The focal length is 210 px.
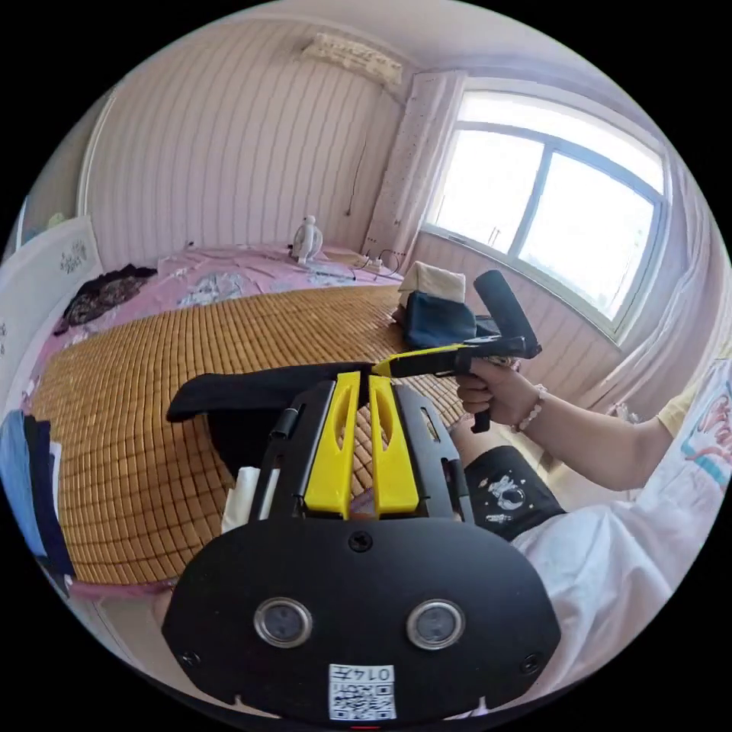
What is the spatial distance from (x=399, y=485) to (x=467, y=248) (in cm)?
200.8

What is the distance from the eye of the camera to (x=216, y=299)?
734 millimetres

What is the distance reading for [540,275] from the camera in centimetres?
129.3

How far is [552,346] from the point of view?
4.093ft

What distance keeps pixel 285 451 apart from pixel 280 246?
194.9 cm

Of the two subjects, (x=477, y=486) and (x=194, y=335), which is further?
(x=194, y=335)

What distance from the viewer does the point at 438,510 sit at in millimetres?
57

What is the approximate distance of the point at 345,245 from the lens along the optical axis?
215.5 cm

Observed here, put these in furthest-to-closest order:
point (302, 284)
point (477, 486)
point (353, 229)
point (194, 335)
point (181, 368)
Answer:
point (353, 229) > point (302, 284) > point (194, 335) > point (181, 368) > point (477, 486)

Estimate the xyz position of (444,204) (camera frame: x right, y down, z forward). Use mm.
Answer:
(779, -1700, 1691)

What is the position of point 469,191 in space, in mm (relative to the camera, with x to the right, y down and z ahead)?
(972, -1744, 1470)

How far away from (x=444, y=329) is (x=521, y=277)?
1.17 meters

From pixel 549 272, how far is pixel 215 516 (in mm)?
2241

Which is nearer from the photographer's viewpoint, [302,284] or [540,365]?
[302,284]

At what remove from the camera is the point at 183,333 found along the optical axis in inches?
20.83

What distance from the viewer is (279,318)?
71.9cm

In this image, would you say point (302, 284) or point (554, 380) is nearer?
point (302, 284)

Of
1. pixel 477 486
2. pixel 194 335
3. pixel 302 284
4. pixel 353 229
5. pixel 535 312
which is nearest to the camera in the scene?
pixel 477 486

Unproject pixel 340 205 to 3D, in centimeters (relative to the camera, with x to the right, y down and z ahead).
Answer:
(-27.5, -169.0, 176.8)

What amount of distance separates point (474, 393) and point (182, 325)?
838mm

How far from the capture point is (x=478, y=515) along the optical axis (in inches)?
10.58

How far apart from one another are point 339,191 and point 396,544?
2.45 metres

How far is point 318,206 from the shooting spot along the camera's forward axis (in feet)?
5.44
